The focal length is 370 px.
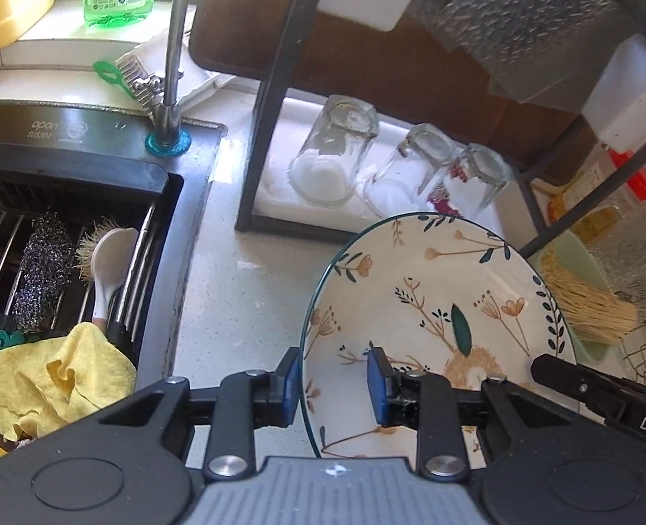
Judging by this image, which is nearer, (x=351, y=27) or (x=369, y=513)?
(x=369, y=513)

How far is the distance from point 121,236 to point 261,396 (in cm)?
25.8

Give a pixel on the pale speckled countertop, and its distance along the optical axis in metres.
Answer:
(225, 306), 0.262 metres

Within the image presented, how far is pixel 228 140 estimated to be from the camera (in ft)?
1.114

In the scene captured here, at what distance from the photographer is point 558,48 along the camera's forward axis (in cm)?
15.8

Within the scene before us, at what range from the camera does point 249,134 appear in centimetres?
35.1

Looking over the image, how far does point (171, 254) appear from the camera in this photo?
267 mm

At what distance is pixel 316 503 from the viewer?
0.051 metres

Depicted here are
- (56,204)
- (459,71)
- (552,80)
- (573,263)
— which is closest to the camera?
(552,80)

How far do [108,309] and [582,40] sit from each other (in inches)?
15.81

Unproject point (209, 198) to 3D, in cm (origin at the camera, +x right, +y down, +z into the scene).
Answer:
(-9.6, -5.5, 30.2)

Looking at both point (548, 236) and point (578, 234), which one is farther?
point (578, 234)

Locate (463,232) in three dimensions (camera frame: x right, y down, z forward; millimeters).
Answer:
(81, -17, 202)

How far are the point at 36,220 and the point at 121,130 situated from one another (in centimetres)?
12.6

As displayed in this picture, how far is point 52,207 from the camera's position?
28.8cm

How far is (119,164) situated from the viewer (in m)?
0.288

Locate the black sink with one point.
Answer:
(92,134)

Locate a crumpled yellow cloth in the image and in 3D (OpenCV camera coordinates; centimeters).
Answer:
(43,380), at (-22.3, 9.1, 22.0)

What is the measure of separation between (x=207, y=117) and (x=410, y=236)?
0.260 metres

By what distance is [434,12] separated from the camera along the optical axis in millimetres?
155
